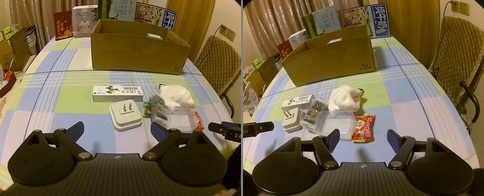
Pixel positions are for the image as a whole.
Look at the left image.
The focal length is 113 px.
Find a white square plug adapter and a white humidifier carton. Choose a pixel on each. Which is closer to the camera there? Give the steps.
White square plug adapter: at (125, 117), depth ≈ 22.5 cm
White humidifier carton: at (84, 21), depth ≈ 48.3 cm
Comparison: 22.5 < 48.3
Answer: white square plug adapter
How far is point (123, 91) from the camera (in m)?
0.275
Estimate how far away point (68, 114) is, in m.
0.245
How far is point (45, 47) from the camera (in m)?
0.467
